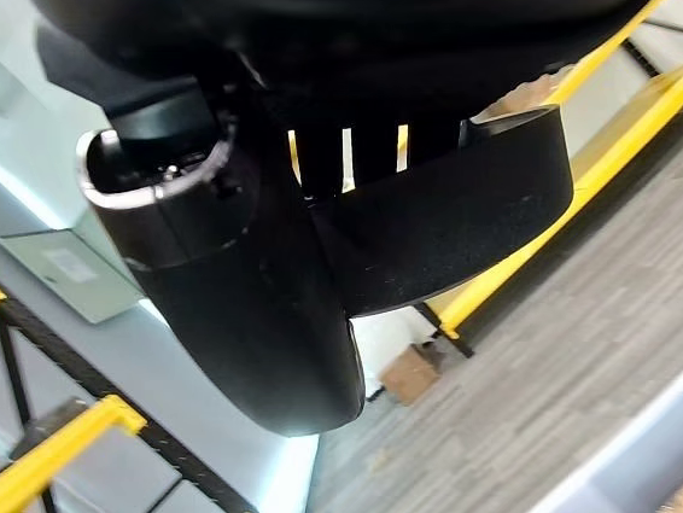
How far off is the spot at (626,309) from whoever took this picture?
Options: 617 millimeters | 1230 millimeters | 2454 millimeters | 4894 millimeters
1230 millimeters
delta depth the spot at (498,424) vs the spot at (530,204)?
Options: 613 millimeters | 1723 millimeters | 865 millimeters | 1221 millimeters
1221 millimeters
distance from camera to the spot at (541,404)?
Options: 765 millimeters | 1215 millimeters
1215 millimeters
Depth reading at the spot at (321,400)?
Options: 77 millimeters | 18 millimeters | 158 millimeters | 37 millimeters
77 millimeters
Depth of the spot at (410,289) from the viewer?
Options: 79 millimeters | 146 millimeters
79 millimeters
